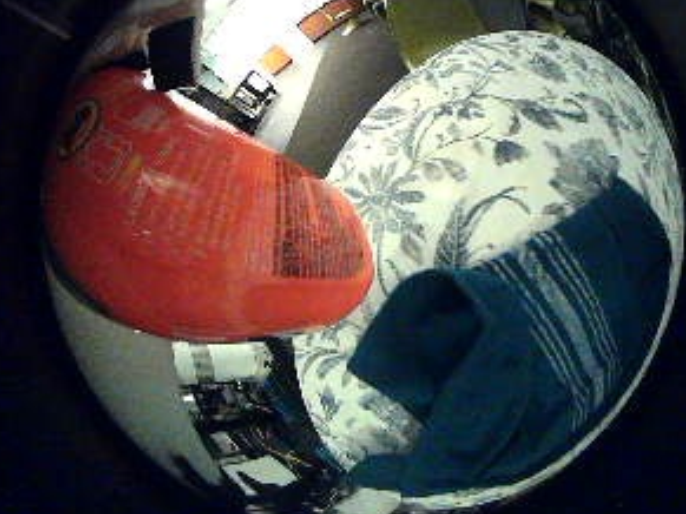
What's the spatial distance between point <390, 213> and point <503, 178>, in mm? Approx. 121 millimetres
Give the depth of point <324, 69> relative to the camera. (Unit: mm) Approx. 1834 millimetres
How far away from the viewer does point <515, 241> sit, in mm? Approx. 107 millimetres
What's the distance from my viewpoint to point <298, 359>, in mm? Approx. 241 millimetres
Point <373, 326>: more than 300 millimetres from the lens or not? No
